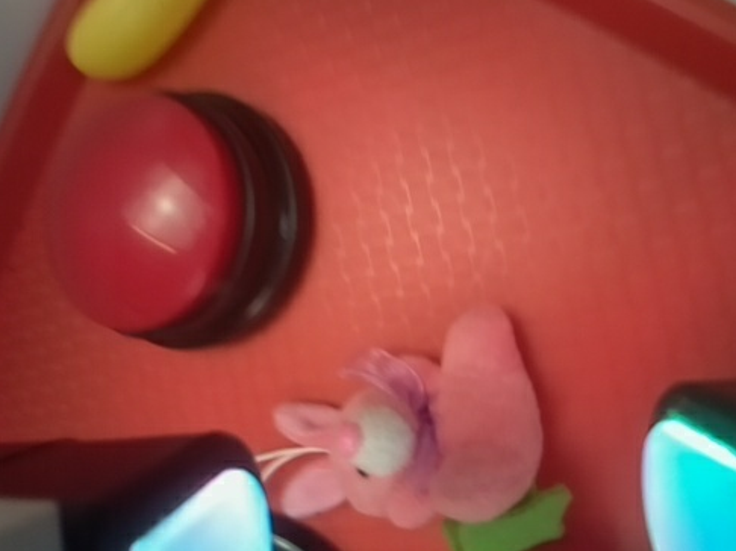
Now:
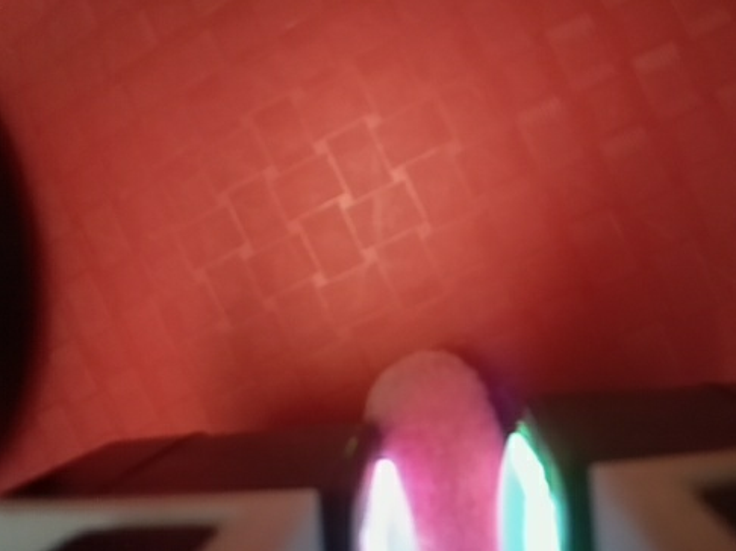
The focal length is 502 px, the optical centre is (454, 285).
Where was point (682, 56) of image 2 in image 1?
[638, 220]
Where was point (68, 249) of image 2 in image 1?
[328, 239]
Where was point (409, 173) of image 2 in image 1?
[503, 244]
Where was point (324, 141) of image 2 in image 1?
[468, 221]
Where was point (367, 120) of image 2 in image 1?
[489, 216]
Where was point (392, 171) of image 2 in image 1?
[496, 242]
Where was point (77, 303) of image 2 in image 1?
[326, 267]
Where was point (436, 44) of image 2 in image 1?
[529, 190]
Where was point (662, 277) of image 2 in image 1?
[607, 317]
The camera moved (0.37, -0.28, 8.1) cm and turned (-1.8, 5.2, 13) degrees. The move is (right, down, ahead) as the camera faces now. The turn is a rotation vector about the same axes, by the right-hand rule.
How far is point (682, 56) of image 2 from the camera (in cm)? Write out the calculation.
Match in image 1: (638, 220)
Lens distortion: too large to triangulate
Depth by eye ≈ 6.4 cm
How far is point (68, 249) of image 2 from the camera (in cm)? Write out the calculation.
Match in image 1: (328, 239)
Lens distortion: too large to triangulate
Depth by eye ≈ 7.6 cm
